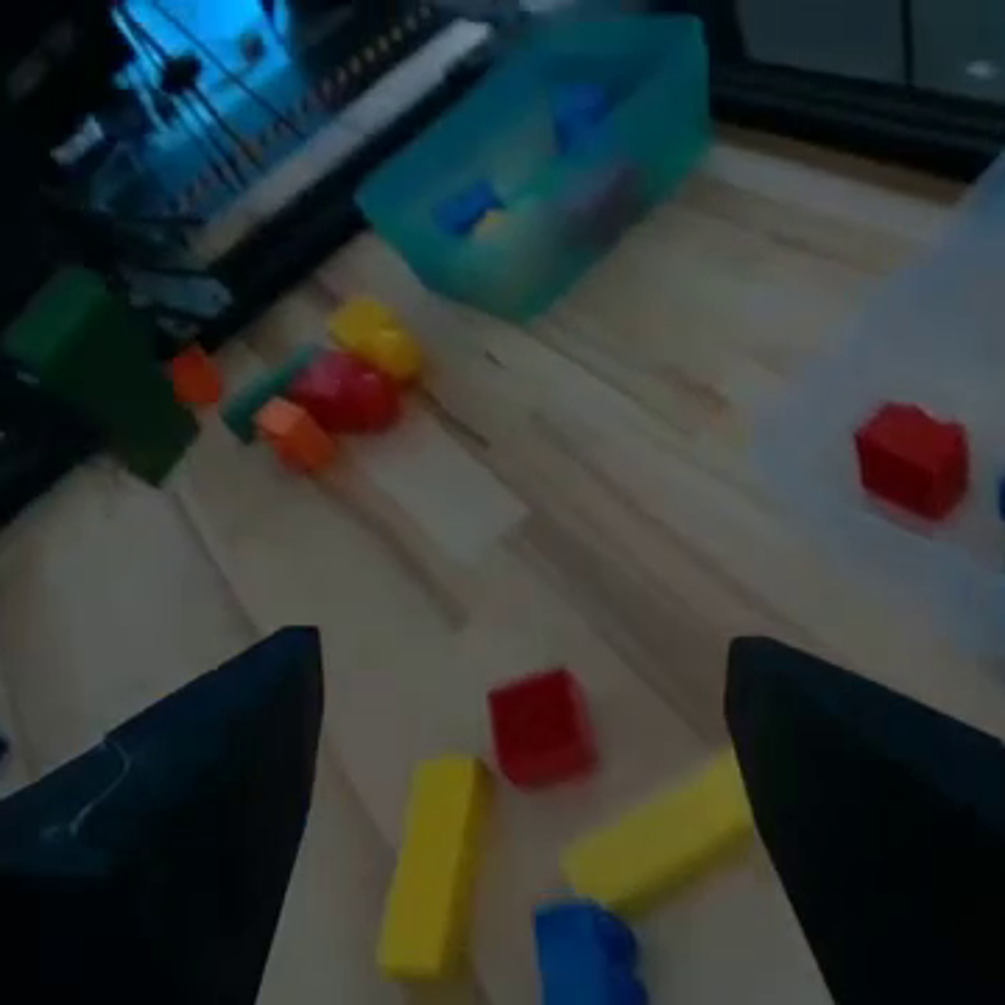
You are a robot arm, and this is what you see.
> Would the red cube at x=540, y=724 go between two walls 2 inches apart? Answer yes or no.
yes
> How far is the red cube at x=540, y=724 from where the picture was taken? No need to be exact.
I'd say 13 inches.
